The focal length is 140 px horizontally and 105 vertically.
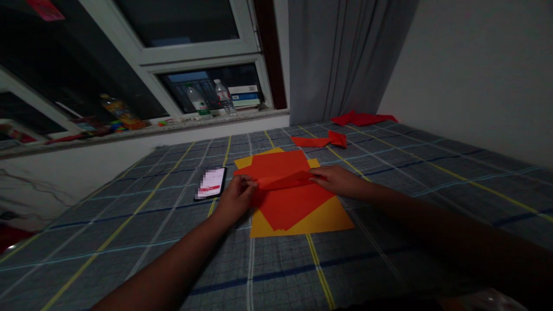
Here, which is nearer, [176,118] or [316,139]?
[316,139]

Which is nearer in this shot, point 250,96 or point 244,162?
point 244,162

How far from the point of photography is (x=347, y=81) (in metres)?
0.72

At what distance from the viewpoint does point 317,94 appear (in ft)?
2.43

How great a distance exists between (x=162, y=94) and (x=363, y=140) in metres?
1.06

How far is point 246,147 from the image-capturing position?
2.193ft

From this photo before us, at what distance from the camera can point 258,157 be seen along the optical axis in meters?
0.58

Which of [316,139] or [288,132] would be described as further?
[288,132]

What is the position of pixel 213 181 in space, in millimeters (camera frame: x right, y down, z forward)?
(-221, 109, 457)

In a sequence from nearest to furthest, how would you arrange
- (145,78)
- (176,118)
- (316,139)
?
(316,139)
(145,78)
(176,118)

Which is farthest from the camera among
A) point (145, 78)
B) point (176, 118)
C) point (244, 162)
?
point (176, 118)

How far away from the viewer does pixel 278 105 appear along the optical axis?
79.2 centimetres

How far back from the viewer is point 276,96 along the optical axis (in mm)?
759

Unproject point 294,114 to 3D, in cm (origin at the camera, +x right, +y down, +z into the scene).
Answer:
(8.1, -33.2, 83.3)

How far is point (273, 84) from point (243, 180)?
69.3cm

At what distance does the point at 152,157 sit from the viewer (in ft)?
2.35

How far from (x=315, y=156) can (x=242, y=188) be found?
316 mm

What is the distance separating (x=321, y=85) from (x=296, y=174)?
26.60 inches

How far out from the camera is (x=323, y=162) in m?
0.48

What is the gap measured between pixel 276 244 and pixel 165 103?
1.03 meters

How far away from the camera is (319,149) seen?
575 millimetres

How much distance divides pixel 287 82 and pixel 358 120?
469 mm

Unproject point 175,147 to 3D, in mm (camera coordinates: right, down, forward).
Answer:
(-608, -67, 798)
